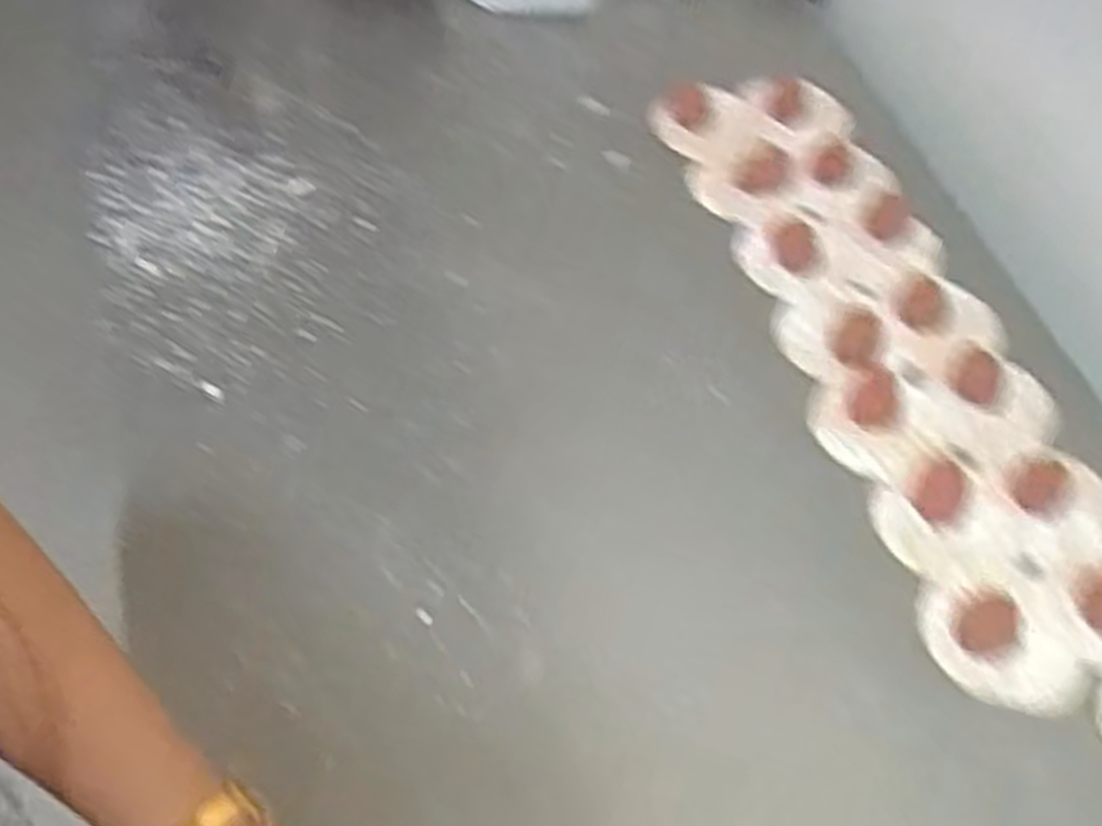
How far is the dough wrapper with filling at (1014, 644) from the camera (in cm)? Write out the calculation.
Opposite edges: (923, 644), (1076, 644)
Actual span ~ 8.2 cm
Apparent span = 1076 - 923 = 153 px
Focal length ~ 1070 px
Depth = focal length * actual span / apparent span = 1070 * 8.2 / 153 = 57.3 cm
